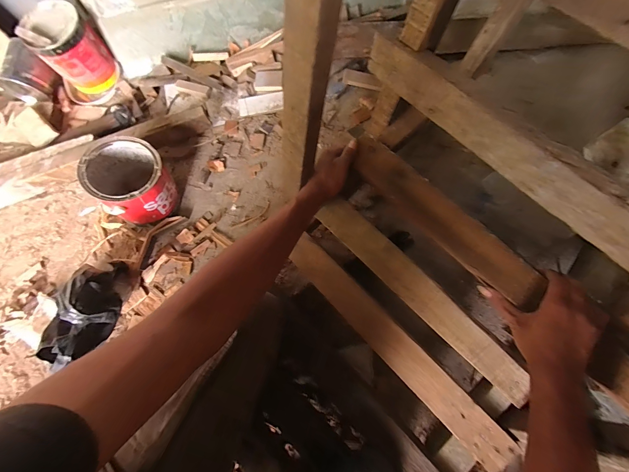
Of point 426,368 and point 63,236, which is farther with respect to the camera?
point 63,236

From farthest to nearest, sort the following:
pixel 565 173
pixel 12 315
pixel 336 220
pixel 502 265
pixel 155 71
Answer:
1. pixel 155 71
2. pixel 12 315
3. pixel 336 220
4. pixel 502 265
5. pixel 565 173

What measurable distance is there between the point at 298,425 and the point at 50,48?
41.87 inches

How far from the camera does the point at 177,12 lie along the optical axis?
76.5cm

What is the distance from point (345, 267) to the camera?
2.228 ft

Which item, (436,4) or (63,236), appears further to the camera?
(63,236)

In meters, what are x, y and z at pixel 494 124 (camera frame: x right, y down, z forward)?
(0.232, -0.144, 0.355)

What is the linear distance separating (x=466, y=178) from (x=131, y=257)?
2.833 feet

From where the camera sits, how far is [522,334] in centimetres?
36.7

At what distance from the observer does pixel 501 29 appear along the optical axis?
0.528m

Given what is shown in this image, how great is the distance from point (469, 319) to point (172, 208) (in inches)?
26.33

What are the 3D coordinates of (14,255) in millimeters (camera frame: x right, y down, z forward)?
(-762, 48, 701)

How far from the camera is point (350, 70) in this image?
772mm

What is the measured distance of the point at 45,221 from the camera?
724 mm

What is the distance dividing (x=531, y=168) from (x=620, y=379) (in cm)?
30.5

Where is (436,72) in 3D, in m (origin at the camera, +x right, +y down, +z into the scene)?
(0.168, -0.224, 0.378)

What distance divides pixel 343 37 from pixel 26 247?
3.300ft

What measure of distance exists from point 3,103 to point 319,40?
1101 millimetres

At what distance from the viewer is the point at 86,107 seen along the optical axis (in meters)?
0.806

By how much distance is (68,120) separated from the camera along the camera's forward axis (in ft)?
2.565

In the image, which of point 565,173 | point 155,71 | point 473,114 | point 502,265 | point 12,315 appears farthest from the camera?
point 155,71

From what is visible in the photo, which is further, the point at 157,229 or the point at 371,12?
the point at 371,12

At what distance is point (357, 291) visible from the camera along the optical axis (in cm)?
47.6
